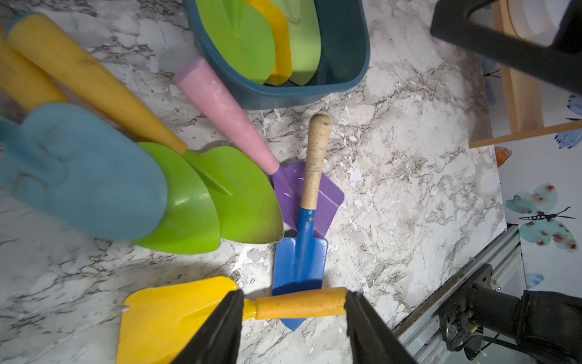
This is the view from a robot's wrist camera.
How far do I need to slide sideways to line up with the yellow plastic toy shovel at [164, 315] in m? Left: 0.101 meters.
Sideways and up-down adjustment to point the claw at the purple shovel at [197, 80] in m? Left: 0.061 meters, up: 0.086 meters.
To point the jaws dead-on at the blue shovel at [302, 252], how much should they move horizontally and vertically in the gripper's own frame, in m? Right: 0.009 meters, down: 0.069 meters.
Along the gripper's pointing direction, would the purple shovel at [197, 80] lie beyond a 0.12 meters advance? No.
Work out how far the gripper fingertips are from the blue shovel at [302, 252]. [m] Around 0.122 meters.
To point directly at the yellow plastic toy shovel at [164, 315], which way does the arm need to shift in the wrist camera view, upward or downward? Down.
